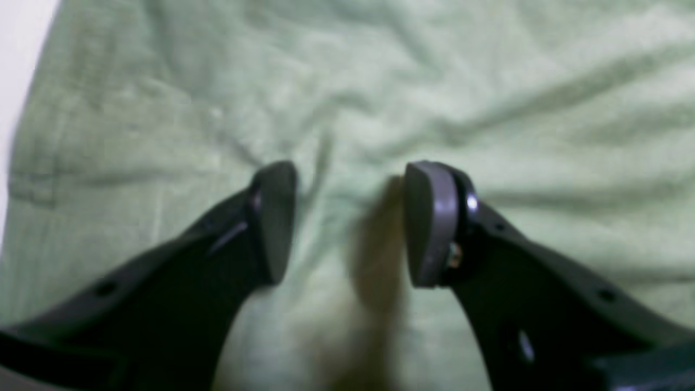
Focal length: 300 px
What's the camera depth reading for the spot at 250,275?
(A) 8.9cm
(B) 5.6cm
(A)
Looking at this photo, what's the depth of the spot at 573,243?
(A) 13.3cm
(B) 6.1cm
(A)
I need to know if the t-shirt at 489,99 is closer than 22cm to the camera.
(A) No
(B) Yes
(B)
